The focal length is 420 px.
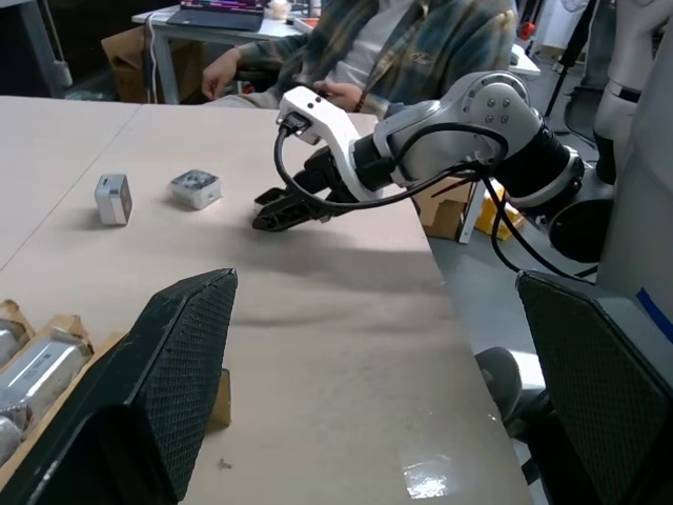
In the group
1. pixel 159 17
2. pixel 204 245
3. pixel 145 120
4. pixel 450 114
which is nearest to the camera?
pixel 450 114

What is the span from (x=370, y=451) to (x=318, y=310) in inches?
4.77

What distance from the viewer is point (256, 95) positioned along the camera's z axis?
1006 millimetres

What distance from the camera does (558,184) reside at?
34.1cm

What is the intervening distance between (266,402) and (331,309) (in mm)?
98

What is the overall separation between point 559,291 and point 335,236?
0.34 metres

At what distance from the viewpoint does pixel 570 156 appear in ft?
1.13

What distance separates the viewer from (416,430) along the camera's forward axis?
26.3 cm

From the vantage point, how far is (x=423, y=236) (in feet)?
1.43

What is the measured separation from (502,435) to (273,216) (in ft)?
0.87

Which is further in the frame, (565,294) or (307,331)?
(307,331)

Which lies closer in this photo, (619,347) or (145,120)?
(619,347)

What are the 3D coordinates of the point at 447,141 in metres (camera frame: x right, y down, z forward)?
(0.087, -0.089, 0.328)

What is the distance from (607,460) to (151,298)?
8.5 cm

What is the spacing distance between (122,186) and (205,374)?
1.249 ft

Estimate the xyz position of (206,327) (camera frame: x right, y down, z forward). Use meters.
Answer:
(-0.026, 0.015, 0.083)

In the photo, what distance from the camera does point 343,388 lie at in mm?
282

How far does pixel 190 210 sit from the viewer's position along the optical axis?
43.9cm

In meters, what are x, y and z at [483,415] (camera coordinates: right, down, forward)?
(0.098, 0.108, 0.277)

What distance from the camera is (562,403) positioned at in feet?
0.27

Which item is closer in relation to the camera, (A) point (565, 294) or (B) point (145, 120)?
(A) point (565, 294)

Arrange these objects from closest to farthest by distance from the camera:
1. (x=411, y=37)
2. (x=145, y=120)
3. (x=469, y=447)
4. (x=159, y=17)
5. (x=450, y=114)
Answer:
(x=469, y=447) → (x=450, y=114) → (x=145, y=120) → (x=411, y=37) → (x=159, y=17)

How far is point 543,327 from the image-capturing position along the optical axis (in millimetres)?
91
